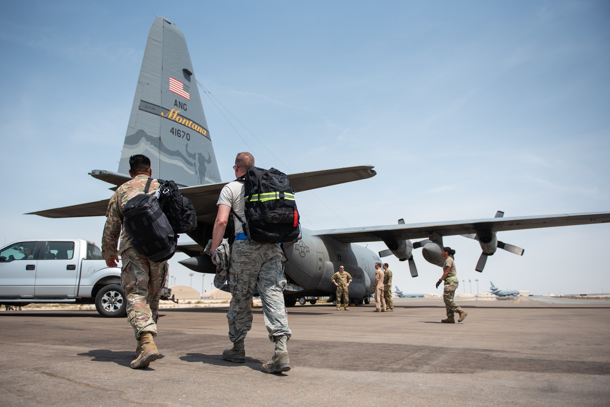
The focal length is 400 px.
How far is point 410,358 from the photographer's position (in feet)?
13.4

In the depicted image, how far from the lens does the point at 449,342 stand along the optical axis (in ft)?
18.0

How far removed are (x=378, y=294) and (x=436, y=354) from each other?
1112 cm

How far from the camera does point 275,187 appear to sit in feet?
12.3

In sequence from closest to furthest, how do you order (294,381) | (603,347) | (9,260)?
1. (294,381)
2. (603,347)
3. (9,260)

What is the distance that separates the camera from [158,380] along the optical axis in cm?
302

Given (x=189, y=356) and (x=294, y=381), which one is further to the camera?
(x=189, y=356)

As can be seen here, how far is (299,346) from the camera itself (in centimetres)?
494

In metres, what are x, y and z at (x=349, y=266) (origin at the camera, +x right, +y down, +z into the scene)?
(2.21, 3.13, 19.52)

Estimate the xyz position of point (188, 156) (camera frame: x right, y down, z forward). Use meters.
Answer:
(-3.40, -1.37, 11.48)

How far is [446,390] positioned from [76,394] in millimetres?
2492

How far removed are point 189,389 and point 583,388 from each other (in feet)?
9.12

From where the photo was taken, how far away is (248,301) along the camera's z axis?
3.89 m

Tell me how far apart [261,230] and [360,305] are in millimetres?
21040

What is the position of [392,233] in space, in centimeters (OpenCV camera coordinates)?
(407, 138, 1848)

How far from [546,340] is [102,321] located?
8467mm

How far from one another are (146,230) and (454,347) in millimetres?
3906

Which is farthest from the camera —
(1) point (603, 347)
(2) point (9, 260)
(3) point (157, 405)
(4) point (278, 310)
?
(2) point (9, 260)

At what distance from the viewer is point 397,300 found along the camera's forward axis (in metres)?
64.8

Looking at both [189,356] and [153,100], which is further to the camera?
[153,100]

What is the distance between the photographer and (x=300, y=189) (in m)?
9.27

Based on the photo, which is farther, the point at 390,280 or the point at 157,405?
the point at 390,280

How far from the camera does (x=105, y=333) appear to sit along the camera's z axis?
597 cm
